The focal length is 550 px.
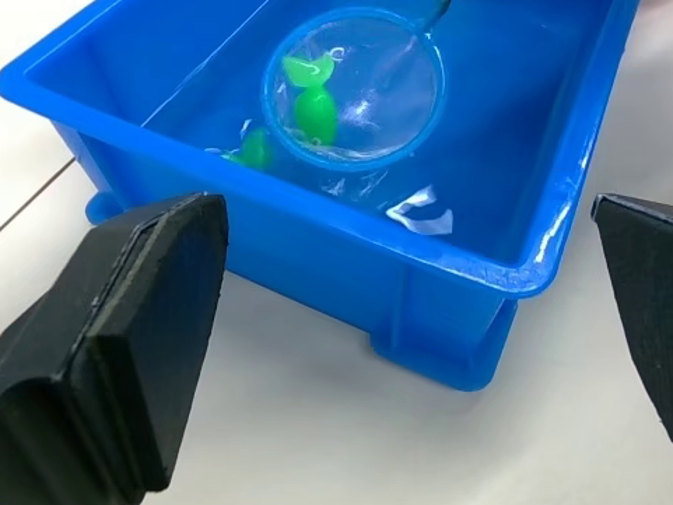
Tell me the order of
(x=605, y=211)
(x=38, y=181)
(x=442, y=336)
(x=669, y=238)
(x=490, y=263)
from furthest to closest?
(x=38, y=181) → (x=442, y=336) → (x=490, y=263) → (x=605, y=211) → (x=669, y=238)

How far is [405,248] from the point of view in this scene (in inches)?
5.58

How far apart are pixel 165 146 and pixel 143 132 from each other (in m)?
0.01

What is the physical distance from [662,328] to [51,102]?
0.18 m

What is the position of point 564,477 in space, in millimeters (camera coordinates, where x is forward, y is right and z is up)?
(177, 75, -75)

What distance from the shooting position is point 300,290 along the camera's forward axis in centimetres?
20.3

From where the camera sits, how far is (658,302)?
0.247ft

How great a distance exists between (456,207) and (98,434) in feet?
0.58

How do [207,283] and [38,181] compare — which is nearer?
[207,283]

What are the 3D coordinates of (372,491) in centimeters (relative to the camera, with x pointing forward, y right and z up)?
(17.9, 1.2, -7.8)

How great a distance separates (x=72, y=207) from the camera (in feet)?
0.80

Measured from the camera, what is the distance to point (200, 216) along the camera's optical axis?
3.30 inches

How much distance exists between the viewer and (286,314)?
0.691 ft

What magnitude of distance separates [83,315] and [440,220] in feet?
0.56

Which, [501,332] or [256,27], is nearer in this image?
[501,332]

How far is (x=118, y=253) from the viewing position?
68mm

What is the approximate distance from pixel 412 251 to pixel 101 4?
0.502 ft

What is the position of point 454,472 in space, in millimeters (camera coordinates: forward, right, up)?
(181, 39, -73)

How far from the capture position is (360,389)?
19.6 centimetres

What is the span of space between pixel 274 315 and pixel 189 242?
0.14 m

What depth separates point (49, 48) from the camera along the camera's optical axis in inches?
7.52

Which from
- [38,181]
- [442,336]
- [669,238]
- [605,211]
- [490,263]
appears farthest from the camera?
[38,181]

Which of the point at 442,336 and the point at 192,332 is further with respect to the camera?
the point at 442,336
